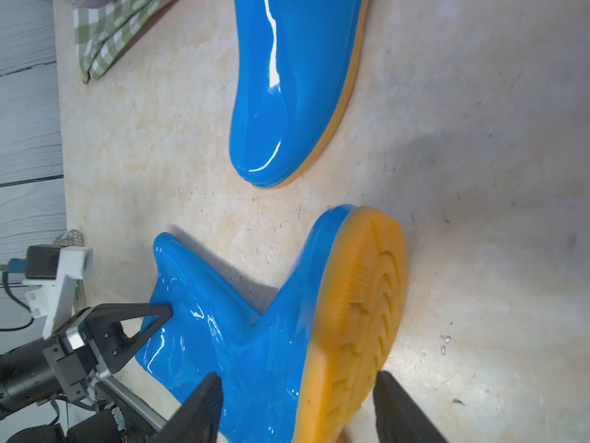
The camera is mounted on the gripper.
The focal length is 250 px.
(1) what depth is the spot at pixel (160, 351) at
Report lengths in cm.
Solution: Its depth is about 30 centimetres.
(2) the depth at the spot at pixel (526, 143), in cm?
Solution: The depth is 13 centimetres.
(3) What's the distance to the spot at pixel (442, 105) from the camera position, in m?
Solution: That's 0.15 metres.
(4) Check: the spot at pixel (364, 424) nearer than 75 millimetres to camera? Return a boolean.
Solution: False
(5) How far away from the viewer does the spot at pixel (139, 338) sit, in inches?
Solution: Maybe 11 inches.
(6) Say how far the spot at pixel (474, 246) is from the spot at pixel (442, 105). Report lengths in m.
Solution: It's about 0.08 metres.
